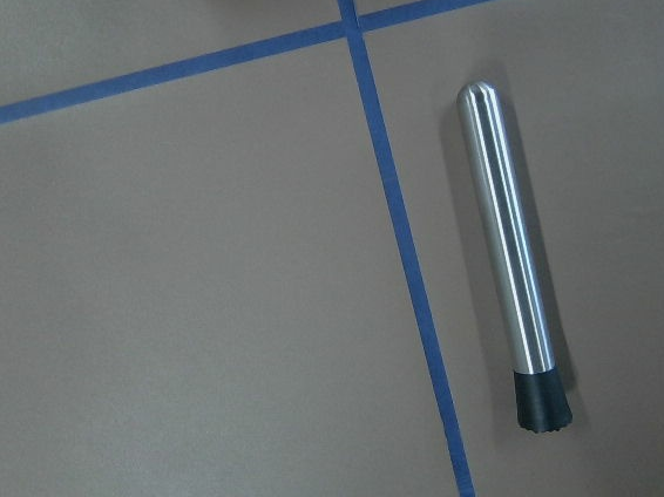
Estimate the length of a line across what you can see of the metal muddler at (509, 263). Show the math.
True size ≈ 20.6 cm
Edges: (469, 85), (547, 430)
Apparent size = √((547 − 469)² + (430 − 85)²) = 354 px
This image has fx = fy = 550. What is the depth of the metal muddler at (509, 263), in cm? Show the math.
Depth = focal length × true size ÷ apparent size = 550 × 20.6 ÷ 354 = 32.0 cm
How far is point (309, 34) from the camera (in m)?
0.322
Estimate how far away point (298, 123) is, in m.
0.327
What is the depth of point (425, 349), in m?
0.341
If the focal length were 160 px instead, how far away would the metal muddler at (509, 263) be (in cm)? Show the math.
Depth = focal length × true size ÷ apparent size = 160 × 20.6 ÷ 354 = 9.3 cm
